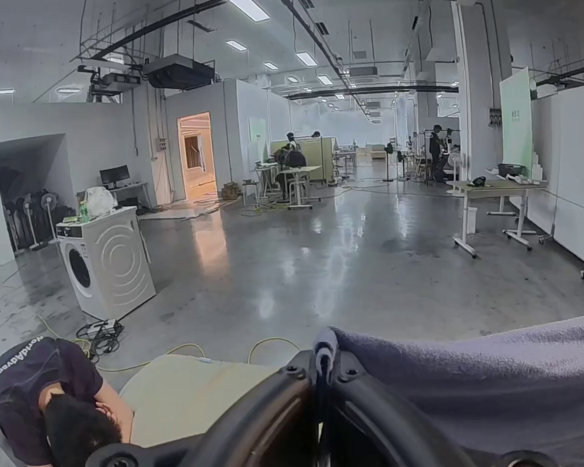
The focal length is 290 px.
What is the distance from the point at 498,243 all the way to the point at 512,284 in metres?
1.106

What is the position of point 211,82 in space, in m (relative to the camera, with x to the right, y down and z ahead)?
(-2.166, -3.808, 6.603)

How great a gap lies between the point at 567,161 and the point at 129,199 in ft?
27.591

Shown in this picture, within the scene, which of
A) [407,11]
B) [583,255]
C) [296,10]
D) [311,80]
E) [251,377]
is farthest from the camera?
[311,80]

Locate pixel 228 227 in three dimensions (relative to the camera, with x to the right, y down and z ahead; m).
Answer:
(-1.072, -0.100, 4.816)

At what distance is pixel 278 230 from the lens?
4.301 meters

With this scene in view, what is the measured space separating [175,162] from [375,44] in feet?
20.199

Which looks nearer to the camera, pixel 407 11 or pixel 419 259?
pixel 419 259

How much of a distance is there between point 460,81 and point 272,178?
15.256 feet

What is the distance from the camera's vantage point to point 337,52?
22.195 feet

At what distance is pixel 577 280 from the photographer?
168.5 cm

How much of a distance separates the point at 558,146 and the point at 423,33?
5.006 metres

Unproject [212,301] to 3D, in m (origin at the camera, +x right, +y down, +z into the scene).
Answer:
(-0.702, 0.590, 2.446)

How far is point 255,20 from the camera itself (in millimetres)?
3992

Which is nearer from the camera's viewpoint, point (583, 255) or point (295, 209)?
point (583, 255)

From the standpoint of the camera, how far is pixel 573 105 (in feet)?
5.868

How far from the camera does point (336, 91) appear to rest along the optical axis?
653.6cm

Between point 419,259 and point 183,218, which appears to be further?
point 183,218

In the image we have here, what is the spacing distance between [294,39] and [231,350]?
6961 mm

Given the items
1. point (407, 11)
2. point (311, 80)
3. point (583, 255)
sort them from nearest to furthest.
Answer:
point (583, 255) < point (407, 11) < point (311, 80)

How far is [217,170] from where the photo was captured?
7237mm

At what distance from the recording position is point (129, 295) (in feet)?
7.405

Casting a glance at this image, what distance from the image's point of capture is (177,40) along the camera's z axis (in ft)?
18.282
